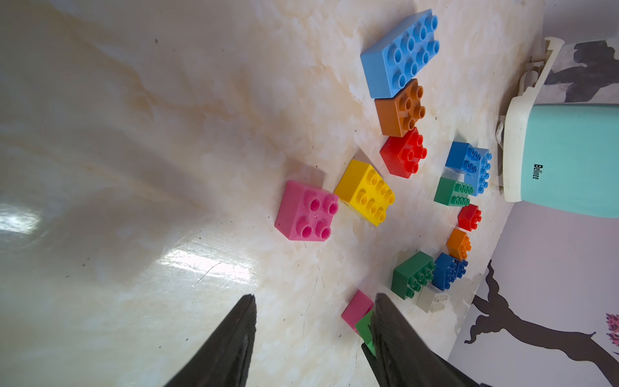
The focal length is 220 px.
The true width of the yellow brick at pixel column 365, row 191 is 3 centimetres.
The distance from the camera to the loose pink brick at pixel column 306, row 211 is 13 centimetres.
